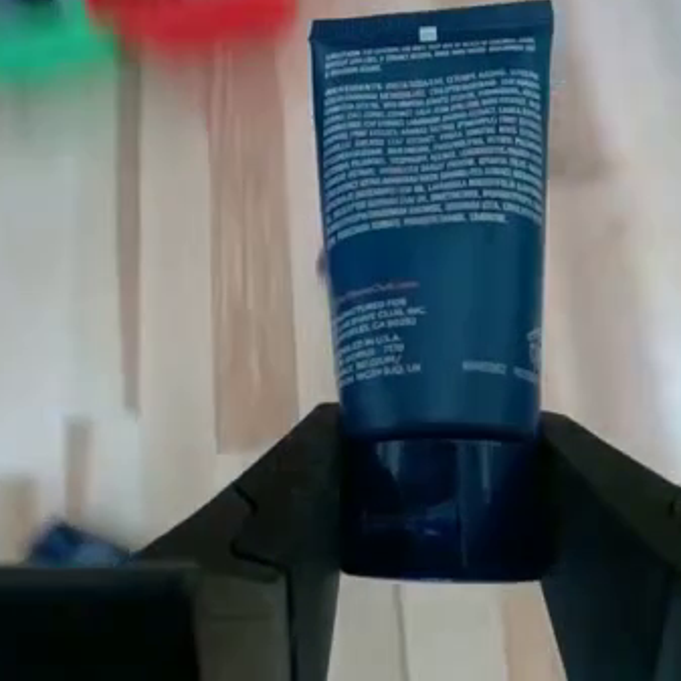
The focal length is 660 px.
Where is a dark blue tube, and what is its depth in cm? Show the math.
Pixel: (433, 87)
Opposite edges: (432, 13), (432, 576)
Apparent size = 576 - 13 = 563 px
Actual size ≈ 9.1 cm
Depth = focal length × actual size / apparent size = 660 × 9.1 / 563 = 10.7 cm
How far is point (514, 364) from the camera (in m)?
0.09
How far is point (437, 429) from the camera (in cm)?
9.0
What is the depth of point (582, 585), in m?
0.08
